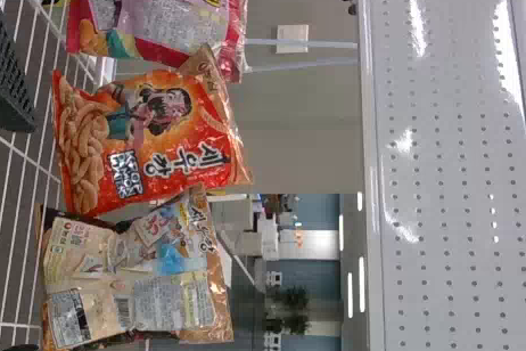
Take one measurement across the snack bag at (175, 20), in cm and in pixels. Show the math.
Real size ≈ 21.3 cm
Endpoints: (69, 13), (244, 26)
Apparent size = √((244 - 69)² + (26 - 13)²) = 175 px
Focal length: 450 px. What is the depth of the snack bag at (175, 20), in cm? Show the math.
Distance from the camera = focal length · real size / apparent size = 450 · 21.3 / 175 = 54.8 cm
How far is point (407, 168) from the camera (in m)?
0.507
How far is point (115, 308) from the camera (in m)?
0.471
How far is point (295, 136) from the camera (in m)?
1.745
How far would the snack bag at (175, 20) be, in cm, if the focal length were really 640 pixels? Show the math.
Distance from the camera = focal length · real size / apparent size = 640 · 21.3 / 175 = 77.9 cm
